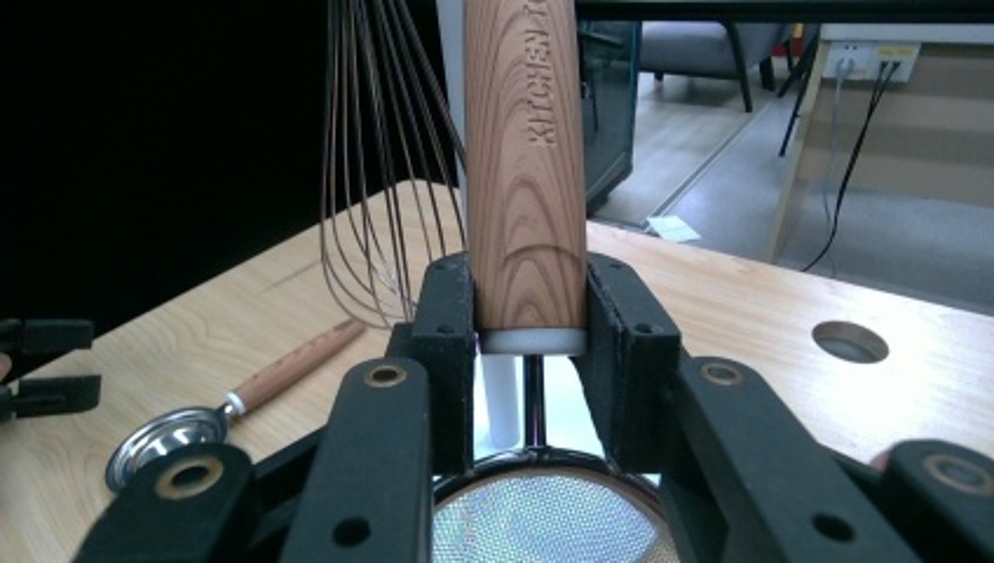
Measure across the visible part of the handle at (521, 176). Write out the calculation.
Physical size ≈ 2.2 cm
Edges: (466, 177), (581, 176)
Size in the image = √((581 − 466)² + (177 − 176)²) = 115 px
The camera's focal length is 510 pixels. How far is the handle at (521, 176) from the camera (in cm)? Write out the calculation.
Distance from the camera = focal length × physical size ÷ size in the image = 510 × 2.2 ÷ 115 = 9.8 cm
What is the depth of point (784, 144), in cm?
248.8
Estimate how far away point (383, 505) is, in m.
0.050
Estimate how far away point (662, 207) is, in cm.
205.3
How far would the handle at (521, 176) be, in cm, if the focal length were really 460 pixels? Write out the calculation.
Distance from the camera = focal length × physical size ÷ size in the image = 460 × 2.2 ÷ 115 = 8.8 cm
